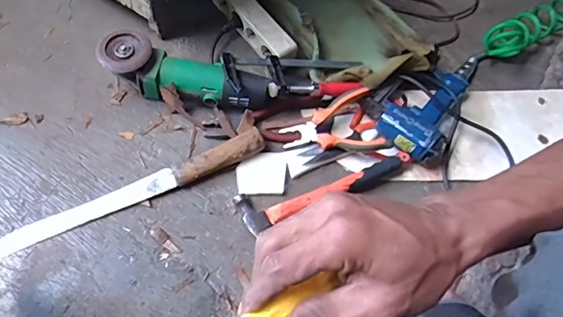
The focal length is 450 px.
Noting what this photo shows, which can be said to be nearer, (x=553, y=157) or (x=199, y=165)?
(x=553, y=157)

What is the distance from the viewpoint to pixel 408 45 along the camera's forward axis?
817 mm

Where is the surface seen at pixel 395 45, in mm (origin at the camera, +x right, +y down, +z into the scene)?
(195, -202, 826)

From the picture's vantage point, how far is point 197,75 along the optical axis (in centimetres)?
67.6

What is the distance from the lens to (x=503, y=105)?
2.686 ft

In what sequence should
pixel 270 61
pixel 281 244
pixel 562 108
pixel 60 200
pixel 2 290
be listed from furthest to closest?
pixel 562 108, pixel 270 61, pixel 60 200, pixel 2 290, pixel 281 244

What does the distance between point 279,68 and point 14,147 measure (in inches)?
17.22

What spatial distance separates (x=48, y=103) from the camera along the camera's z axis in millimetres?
684

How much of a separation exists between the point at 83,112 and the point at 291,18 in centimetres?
39.2

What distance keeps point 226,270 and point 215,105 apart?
246 mm

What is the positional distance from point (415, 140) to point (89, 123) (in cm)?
49.9

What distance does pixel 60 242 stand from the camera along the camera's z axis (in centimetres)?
60.6

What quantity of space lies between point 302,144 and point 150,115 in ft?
0.809

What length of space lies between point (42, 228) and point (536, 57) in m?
0.880

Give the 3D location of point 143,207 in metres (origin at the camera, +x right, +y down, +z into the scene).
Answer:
(-0.204, 0.072, 0.644)

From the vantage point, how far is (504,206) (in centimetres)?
32.4

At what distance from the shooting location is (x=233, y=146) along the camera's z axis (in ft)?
2.212

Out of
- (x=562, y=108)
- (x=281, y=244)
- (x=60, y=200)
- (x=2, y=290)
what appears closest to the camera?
(x=281, y=244)

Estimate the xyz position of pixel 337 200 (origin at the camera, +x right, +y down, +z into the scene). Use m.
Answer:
(0.033, 0.026, 0.303)

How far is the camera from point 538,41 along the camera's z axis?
2.942 ft

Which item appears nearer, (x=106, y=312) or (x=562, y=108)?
(x=106, y=312)

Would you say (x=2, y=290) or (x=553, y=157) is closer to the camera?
(x=553, y=157)

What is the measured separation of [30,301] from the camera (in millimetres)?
572
